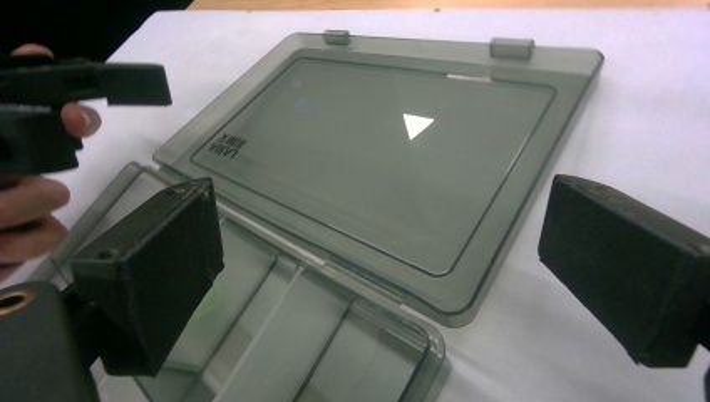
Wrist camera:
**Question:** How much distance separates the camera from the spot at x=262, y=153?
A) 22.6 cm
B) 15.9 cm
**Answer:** A)

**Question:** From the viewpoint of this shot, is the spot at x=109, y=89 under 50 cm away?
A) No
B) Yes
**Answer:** B)

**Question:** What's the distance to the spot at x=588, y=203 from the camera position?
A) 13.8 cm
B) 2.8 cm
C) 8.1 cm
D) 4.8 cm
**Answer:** C)

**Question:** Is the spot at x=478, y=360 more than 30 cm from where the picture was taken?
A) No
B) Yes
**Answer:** A)

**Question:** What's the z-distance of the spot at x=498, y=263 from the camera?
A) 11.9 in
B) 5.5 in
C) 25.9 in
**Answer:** B)

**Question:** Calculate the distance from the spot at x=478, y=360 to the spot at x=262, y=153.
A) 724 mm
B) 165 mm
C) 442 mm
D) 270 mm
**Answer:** B)

